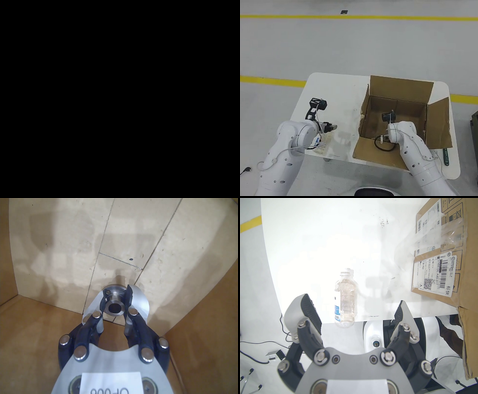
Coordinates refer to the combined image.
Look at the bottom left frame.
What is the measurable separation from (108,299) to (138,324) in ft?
0.18

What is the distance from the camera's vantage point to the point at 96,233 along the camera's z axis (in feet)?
0.32

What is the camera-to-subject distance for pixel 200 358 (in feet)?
0.36

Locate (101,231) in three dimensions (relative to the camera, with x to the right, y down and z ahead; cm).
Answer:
(-1.6, -6.6, 9.5)

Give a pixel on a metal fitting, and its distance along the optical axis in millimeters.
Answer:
[114, 309], 122 millimeters

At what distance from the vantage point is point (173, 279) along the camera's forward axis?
0.12m

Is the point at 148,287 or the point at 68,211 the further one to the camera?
the point at 148,287

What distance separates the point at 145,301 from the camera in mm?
104

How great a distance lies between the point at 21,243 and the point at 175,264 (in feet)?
0.63

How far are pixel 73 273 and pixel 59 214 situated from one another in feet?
0.21

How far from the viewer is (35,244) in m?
0.10

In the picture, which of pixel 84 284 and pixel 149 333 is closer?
pixel 149 333

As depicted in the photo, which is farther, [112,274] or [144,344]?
[112,274]

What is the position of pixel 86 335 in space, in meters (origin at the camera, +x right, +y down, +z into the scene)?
(-0.022, 0.033, 0.069)

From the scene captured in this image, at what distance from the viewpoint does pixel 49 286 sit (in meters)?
0.13

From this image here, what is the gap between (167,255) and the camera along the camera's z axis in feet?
0.34

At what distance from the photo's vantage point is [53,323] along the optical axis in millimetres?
129

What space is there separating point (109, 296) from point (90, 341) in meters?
0.06
